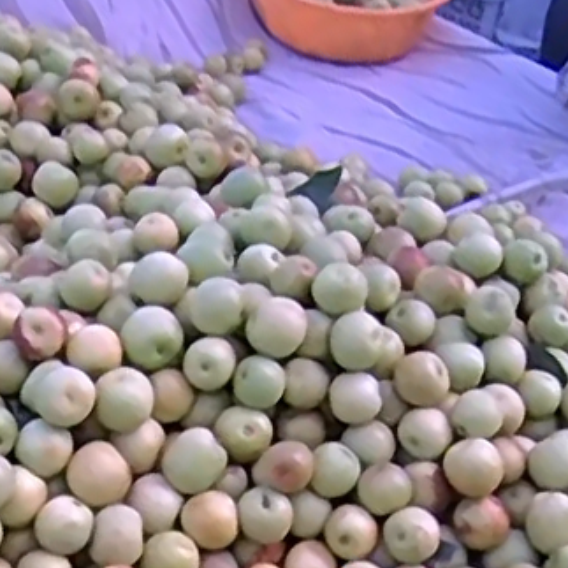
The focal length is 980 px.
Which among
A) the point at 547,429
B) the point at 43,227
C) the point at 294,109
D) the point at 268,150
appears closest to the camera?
the point at 547,429

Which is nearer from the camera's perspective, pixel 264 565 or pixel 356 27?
pixel 264 565

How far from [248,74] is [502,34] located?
1.336 meters

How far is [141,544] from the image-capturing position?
1.637 ft

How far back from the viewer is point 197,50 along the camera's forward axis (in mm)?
1181

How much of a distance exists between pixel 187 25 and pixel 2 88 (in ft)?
1.500

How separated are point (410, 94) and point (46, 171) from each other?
58.5 cm

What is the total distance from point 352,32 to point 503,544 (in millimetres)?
842

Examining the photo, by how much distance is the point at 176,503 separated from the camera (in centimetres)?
52.2

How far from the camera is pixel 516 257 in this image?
0.650 metres

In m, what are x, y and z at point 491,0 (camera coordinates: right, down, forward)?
(0.472, -0.644, 2.262)

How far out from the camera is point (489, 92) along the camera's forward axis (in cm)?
122.1

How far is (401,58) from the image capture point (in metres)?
1.285

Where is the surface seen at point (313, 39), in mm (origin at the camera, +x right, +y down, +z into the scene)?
(39, -317, 1284)

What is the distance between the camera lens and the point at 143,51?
1.119 meters

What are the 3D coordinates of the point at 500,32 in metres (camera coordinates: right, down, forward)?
(0.504, -0.586, 2.317)

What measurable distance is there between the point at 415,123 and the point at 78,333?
688mm

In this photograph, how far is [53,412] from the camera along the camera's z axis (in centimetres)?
49.5

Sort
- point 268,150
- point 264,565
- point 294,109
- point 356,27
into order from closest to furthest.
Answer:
point 264,565, point 268,150, point 294,109, point 356,27

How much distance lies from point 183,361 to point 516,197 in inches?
20.29

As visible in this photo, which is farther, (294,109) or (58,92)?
(294,109)

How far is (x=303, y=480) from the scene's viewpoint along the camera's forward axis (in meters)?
0.525

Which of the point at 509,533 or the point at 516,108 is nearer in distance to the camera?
the point at 509,533
